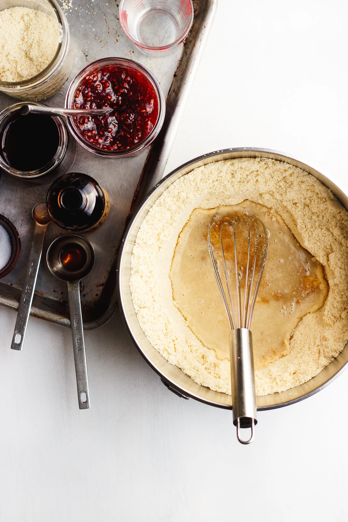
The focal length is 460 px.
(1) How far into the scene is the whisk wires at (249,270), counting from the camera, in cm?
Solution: Looks like 38.9 cm.
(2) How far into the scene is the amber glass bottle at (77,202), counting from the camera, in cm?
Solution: Looks like 34.1 cm.
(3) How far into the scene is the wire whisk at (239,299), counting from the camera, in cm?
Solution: Looks like 35.8 cm.
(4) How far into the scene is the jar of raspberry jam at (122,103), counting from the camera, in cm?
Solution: Looks like 35.2 cm.
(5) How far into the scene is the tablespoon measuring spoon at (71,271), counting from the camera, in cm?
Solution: Looks like 37.5 cm.
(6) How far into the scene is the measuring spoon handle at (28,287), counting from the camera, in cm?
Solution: Looks like 36.9 cm.
